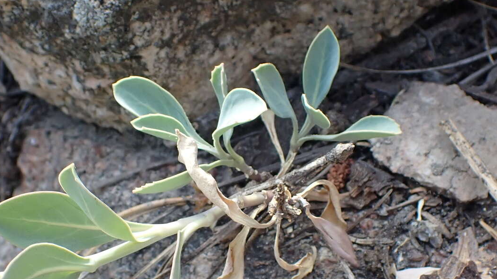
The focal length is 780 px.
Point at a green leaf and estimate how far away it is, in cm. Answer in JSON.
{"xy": [45, 221], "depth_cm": 18.2}
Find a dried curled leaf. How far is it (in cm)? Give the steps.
Pixel: (212, 184)
Edges: (176, 133), (251, 228)
Apparent size = √((251 − 176)² + (228 − 133)²) = 121 px
Physical size ≈ 2.8 cm
Depth = focal length × physical size / apparent size = 780 × 2.8 / 121 = 18.0 cm
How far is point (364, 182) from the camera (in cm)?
22.3
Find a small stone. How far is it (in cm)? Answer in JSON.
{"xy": [436, 144], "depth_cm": 22.0}
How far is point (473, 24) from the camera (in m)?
0.24
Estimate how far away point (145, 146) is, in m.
0.25
